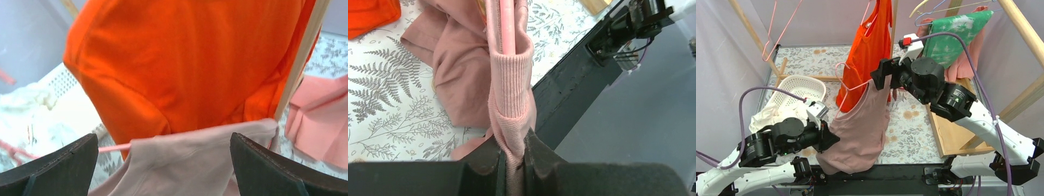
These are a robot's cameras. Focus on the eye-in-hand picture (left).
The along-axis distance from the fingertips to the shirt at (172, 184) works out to 2.0 cm.
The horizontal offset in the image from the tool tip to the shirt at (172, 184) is 0.8 cm to the right.
